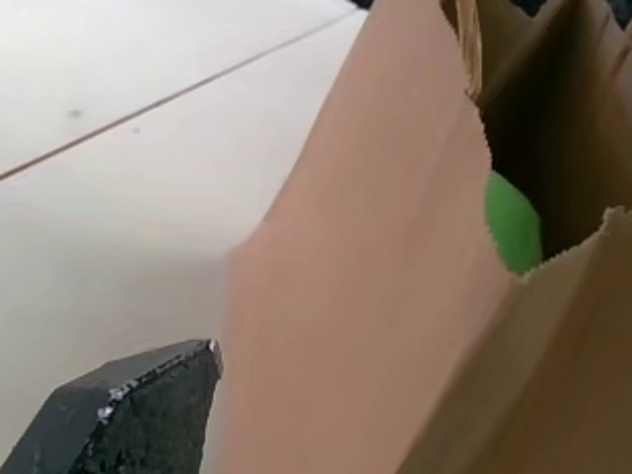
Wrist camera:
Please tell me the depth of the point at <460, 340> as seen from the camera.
Roughly 15 centimeters
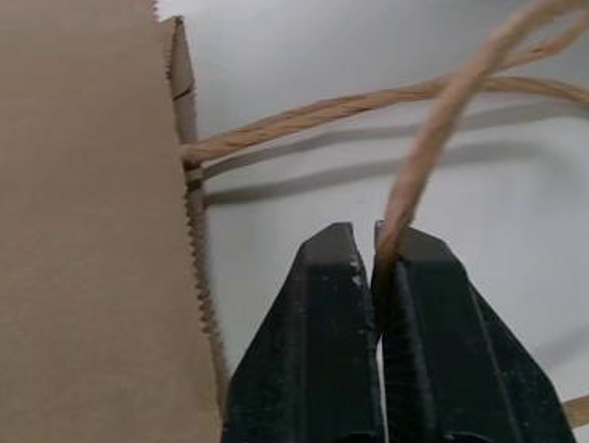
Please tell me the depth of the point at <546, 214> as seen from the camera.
Roughly 12 centimeters
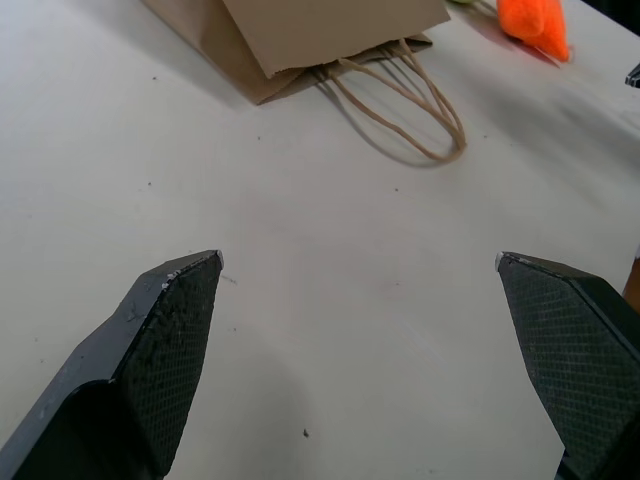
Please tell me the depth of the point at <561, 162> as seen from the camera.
Roughly 29 centimeters
